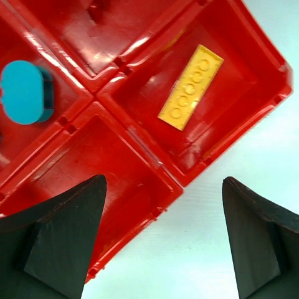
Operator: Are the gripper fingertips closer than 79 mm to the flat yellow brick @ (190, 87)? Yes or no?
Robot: no
